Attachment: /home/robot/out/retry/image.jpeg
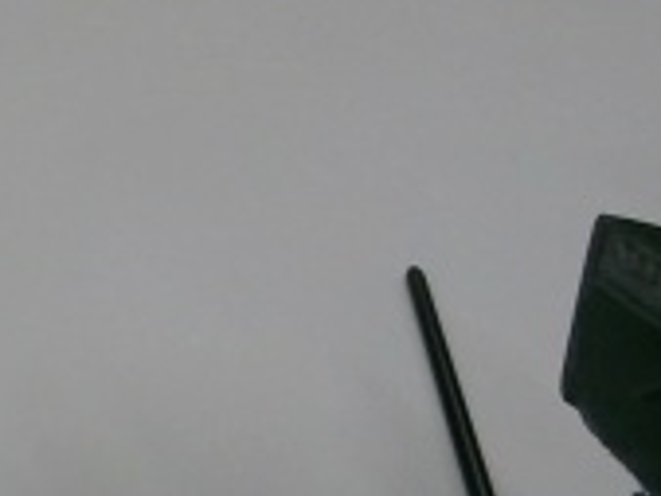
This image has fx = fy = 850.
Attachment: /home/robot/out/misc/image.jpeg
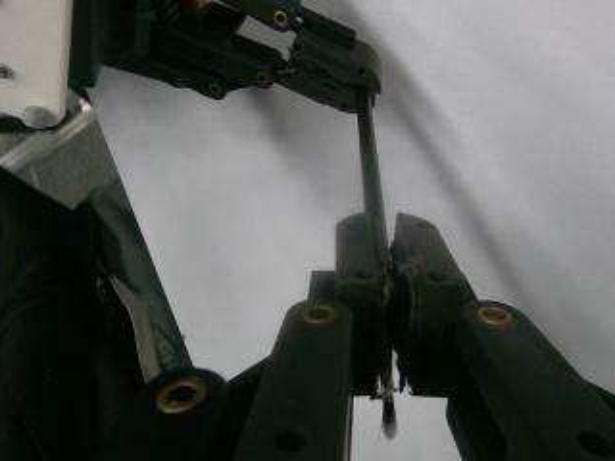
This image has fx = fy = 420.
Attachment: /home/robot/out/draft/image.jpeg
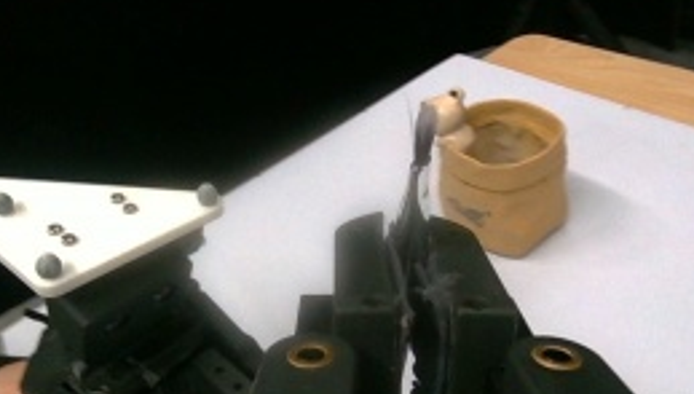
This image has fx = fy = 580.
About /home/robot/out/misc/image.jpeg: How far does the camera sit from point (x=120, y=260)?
It's 29.3cm away.
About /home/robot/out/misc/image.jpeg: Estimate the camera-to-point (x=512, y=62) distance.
It's roughly 20.8cm from the lens.
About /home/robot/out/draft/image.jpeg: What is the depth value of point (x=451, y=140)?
Somewhere near 36.0cm.
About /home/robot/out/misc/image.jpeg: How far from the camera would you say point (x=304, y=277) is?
Around 22.1cm.
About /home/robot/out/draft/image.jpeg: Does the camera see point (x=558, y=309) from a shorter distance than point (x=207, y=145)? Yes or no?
Yes
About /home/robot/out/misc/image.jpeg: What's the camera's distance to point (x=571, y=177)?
Roughly 18.3cm from the viewpoint.
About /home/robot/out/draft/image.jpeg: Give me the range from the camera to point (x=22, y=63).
Around 88.3cm.
